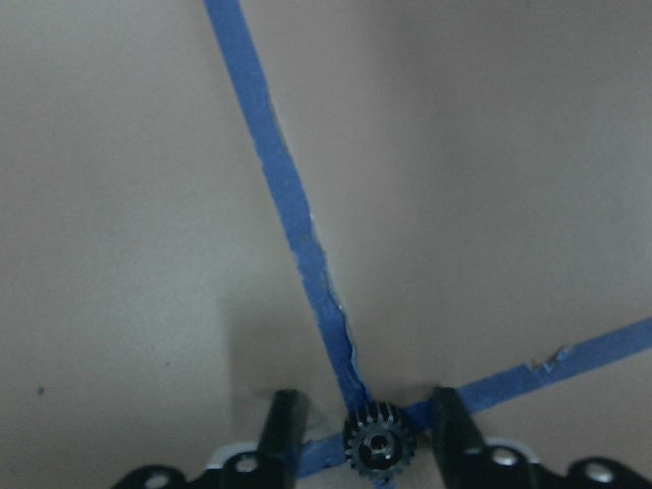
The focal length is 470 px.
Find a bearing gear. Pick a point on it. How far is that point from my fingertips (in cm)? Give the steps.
Where the fingertips would meet: at (365, 415), depth ≈ 16.0 cm
Bearing gear: at (379, 433), depth ≈ 14.6 cm
Ahead = object depth - fingertip depth = 14.6 - 16.0 = -1.4 cm
Right of the fingertips ≈ 0.3 cm
Down from the fingertips ≈ 0.0 cm
Total distance = √(ahead² + right² + down²) = √((-1.4)² + 0.3² + 0.0²) = 1.4 cm
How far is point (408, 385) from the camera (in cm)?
15.3
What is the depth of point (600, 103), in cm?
14.8
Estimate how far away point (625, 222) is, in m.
0.15
